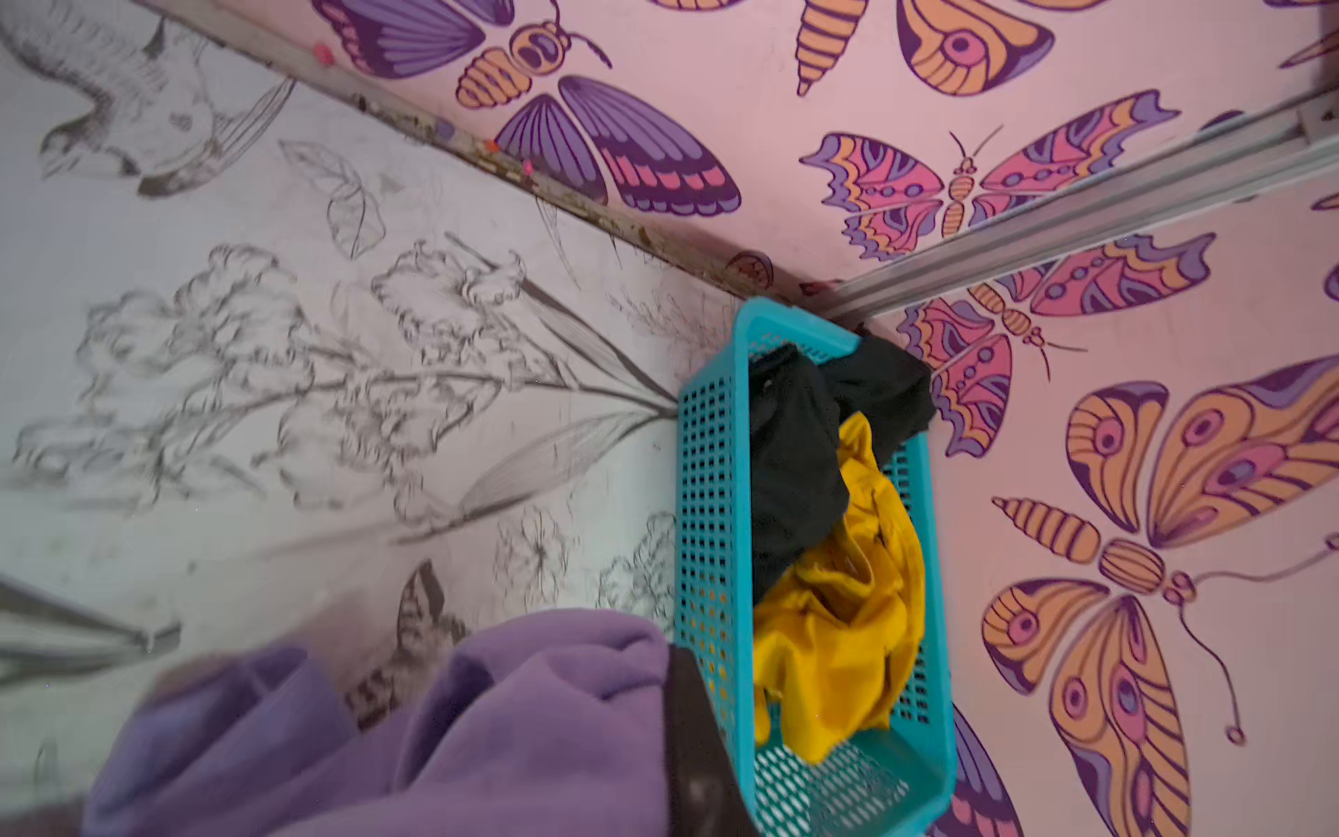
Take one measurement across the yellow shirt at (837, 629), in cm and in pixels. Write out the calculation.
Real size ≈ 20.4 cm
Edges: (787, 745), (897, 492)
Size in pixels = √((897 - 787)² + (745 - 492)²) = 276 px
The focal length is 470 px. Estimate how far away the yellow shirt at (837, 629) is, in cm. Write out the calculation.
Depth = focal length × real size / size in pixels = 470 × 20.4 / 276 = 34.7 cm
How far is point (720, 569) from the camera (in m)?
0.313
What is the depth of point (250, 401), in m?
0.236
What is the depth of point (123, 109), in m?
0.223
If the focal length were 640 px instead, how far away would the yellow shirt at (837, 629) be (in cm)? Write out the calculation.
Depth = focal length × real size / size in pixels = 640 × 20.4 / 276 = 47.3 cm
